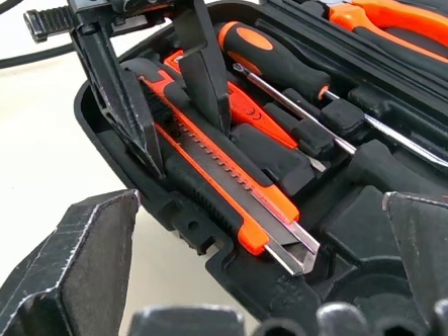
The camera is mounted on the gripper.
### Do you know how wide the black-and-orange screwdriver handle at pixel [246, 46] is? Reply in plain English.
Approximately 23 mm.

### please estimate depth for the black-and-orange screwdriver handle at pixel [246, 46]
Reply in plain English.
Looks like 246 mm.

